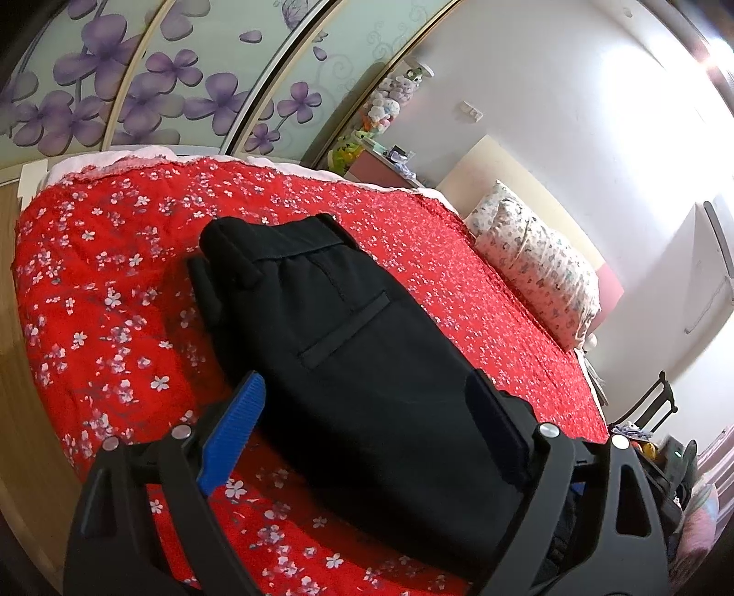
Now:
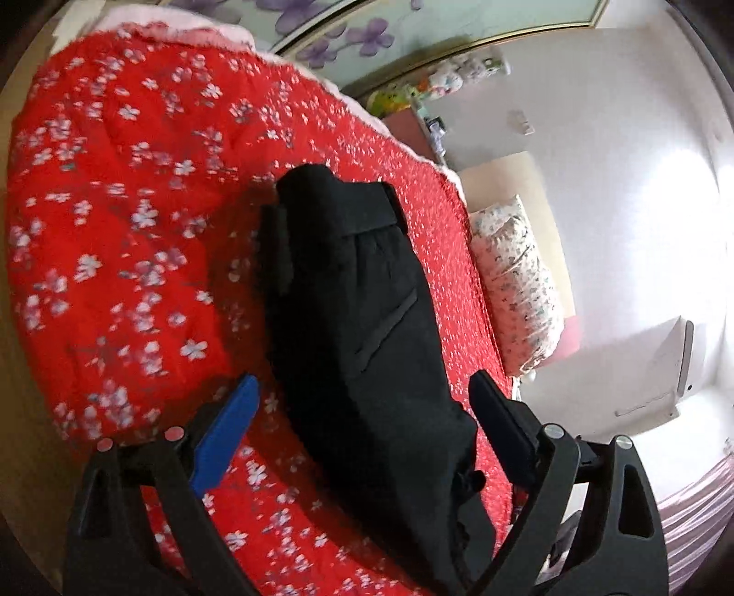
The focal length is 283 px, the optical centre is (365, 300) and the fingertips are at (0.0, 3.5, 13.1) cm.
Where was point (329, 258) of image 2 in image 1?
[241, 282]
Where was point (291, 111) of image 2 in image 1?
[213, 192]
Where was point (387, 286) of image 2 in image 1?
[335, 294]
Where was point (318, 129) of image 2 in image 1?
[246, 197]
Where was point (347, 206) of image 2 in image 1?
[263, 240]
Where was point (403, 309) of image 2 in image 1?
[370, 312]
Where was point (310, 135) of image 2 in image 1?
[238, 204]
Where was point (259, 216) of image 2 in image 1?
[189, 273]
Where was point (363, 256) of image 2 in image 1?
[290, 274]
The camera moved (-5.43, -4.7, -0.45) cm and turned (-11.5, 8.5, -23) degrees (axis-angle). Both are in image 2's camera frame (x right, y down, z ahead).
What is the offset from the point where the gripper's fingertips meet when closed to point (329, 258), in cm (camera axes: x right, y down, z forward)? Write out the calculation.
In image 1: (241, 282)
Lens distortion: small
Without the rotation = (241, 282) rotated by (11.5, -8.5, 23) degrees = (212, 157)
Shift in x = 212 − 329 = -117 px
Pixels from centre = 212 − 365 = -153 px
Depth = (focal length × move right − pixels from centre × move ahead) ÷ shift = (283 × (-5.43) − (-153) × (-0.45)) ÷ (-117) = (-1536.69 − 68.85) ÷ (-117) = -1605.54 ÷ (-117) = 13.7 cm
Right of the camera = (x − centre x) × depth ÷ focal length = (329 − 365) × 13.7 ÷ 283 = -1.7 cm
Down from the camera = (y − centre y) × depth ÷ focal length = (258 − 300) × 13.7 ÷ 283 = -2.0 cm
Offset = (right, down, depth) − fingertips = (-1.7, -2.0, 13.7) − (0.0, 3.5, 13.1) = (-1.7, -5.5, 0.6) cm
Would closing now pinch that exact spot? no
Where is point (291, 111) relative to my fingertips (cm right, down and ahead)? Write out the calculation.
In image 1: (213, 192)
Lens distortion: too large to triangulate
Depth by eye ≈ 17.9 cm
Right of the camera ≈ -5.8 cm
Down from the camera ≈ -14.7 cm
Offset = (right, down, depth) − fingertips = (-5.8, -14.7, 17.9) − (0.0, 3.5, 13.1) = (-5.8, -18.2, 4.8) cm
Would closing now pinch that exact spot? no
